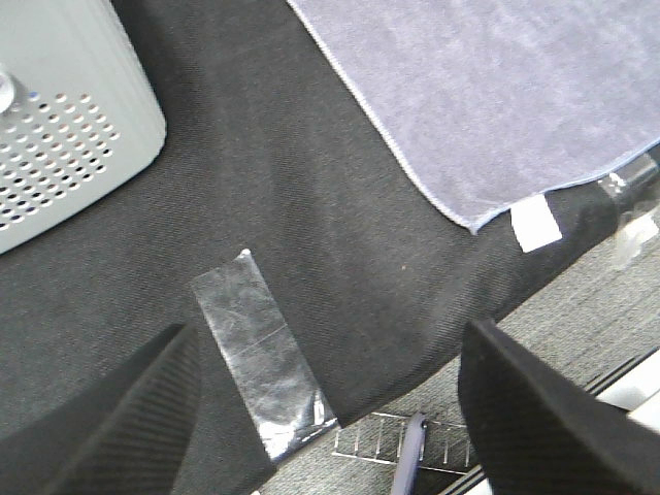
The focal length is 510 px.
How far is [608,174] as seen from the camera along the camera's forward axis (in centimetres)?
36.4

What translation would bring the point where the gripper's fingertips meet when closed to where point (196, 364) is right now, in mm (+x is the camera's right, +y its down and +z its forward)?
(-30, 0, -3)

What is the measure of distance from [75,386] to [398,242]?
0.23 m

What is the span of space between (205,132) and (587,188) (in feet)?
0.93

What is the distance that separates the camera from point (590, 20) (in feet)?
1.38

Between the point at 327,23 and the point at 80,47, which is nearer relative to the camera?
the point at 80,47

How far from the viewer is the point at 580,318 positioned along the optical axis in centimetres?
94.4

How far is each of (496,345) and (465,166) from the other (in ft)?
0.94

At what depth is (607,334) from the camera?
92.9cm

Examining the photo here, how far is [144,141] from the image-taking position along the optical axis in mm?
363

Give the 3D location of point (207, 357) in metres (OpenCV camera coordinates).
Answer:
(-0.078, 0.086, 0.331)

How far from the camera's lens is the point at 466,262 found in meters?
0.35

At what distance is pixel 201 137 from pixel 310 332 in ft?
0.58

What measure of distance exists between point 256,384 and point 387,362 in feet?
0.28

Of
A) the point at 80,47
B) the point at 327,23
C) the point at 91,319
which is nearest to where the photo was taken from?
the point at 80,47

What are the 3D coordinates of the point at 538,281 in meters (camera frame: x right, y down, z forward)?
(0.142, 0.038, 0.346)

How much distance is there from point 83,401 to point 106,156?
0.960 ft

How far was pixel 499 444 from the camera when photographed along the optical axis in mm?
99

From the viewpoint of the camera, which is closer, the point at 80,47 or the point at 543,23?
the point at 80,47

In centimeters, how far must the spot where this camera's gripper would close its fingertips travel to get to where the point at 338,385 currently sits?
21.2

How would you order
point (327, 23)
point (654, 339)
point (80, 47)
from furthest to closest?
point (654, 339) > point (327, 23) > point (80, 47)

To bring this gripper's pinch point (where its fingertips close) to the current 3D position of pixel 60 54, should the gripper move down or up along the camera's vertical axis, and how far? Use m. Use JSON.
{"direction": "up", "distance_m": 0.120}

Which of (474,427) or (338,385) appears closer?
(474,427)

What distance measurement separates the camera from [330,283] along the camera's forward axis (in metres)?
0.35

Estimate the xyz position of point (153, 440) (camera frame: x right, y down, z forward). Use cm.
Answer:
(-3.1, 3.9, 9.2)

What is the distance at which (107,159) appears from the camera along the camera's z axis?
346 millimetres

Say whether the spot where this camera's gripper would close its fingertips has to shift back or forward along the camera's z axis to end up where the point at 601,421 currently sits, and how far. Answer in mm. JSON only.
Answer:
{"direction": "back", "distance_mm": 43}
